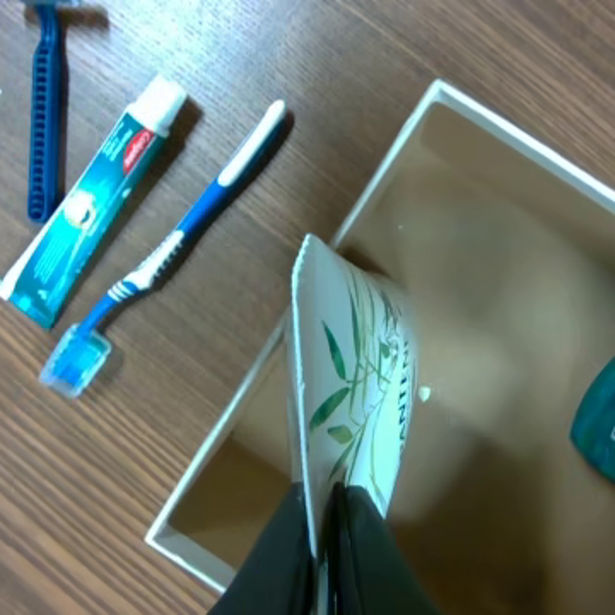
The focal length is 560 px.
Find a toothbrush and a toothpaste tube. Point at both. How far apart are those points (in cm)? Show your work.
Toothbrush: at (81, 351), depth ≈ 28.6 cm
Toothpaste tube: at (40, 279), depth ≈ 28.5 cm
Difference across the image ≈ 4.3 cm
Depth difference = 28.6 − 28.5 = 0.1 cm
Distance = √(difference across the image² + depth difference²) = √(4.3² + 0.1²) = 4.3 cm
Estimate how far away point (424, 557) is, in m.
0.297
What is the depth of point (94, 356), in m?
0.288
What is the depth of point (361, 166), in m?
0.273
